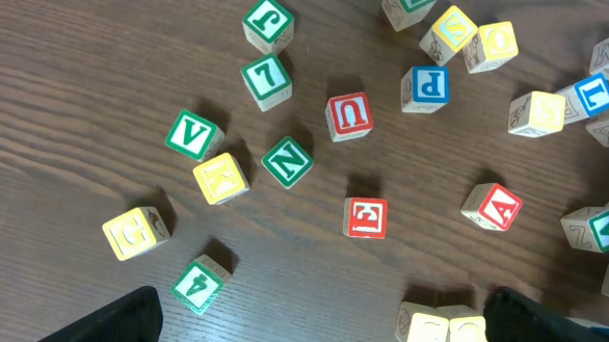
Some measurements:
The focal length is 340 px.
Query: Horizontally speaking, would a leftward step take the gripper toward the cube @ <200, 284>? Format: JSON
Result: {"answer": true}
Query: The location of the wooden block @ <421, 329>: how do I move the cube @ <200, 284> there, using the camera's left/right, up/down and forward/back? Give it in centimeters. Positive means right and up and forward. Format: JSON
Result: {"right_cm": 16.6, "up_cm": -3.8, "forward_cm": 1.2}
